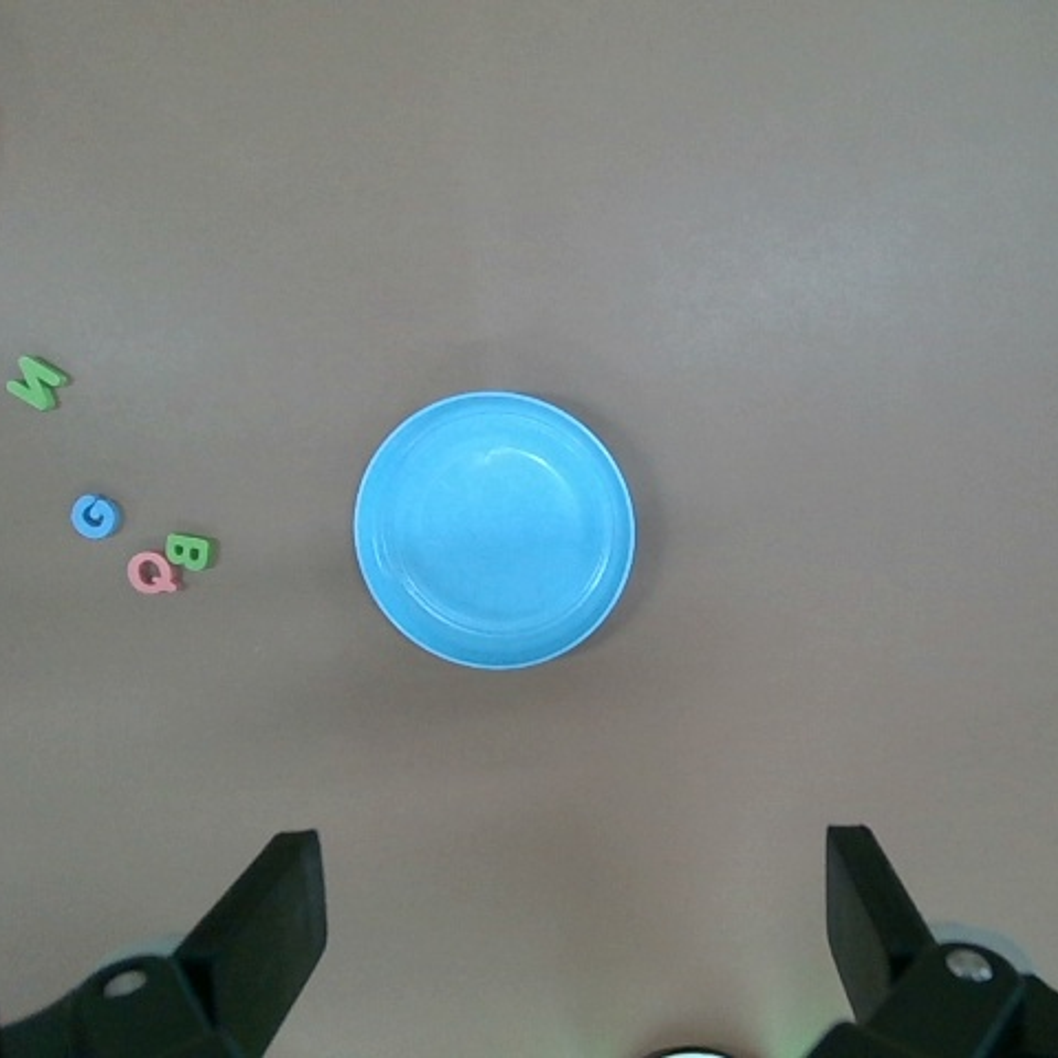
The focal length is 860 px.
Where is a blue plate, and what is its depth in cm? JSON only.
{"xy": [497, 519], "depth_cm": 62.0}
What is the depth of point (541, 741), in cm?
65.1
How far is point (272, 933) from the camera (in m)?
0.13
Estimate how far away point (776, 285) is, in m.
0.59
